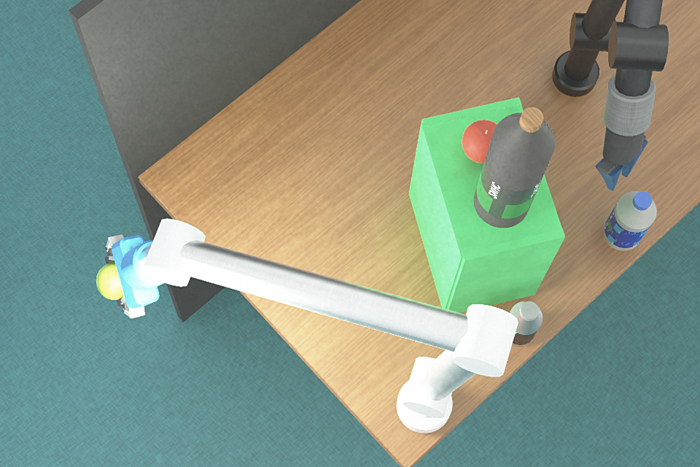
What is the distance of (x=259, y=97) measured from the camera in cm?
243.3

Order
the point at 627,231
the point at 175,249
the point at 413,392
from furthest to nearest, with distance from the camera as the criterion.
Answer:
the point at 627,231, the point at 413,392, the point at 175,249

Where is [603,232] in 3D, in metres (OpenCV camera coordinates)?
(0.455, -0.002, 2.354)

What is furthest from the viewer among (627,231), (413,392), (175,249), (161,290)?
(161,290)

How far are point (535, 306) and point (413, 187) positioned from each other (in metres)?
0.317

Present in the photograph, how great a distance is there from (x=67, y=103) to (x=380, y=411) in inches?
62.11

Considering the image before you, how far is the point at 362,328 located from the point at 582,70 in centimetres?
61.9

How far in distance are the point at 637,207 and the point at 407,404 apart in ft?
1.693

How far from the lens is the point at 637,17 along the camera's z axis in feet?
5.858

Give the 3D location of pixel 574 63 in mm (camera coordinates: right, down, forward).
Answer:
(406, -308, 2370)

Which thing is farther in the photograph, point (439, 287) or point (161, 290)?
point (161, 290)

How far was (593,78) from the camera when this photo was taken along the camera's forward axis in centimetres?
242.3

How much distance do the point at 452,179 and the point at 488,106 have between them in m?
0.140

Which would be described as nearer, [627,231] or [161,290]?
[627,231]

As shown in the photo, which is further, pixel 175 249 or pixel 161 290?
pixel 161 290

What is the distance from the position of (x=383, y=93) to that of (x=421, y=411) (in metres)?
0.641

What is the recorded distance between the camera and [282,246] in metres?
2.334

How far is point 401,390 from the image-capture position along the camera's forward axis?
2.217 metres

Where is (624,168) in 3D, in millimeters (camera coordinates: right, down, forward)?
(418, -99, 1996)

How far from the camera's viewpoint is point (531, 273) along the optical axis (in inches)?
85.86

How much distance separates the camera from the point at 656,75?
2468 millimetres

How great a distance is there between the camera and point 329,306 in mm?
1829

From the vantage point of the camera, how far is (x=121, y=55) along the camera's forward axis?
1.986 metres
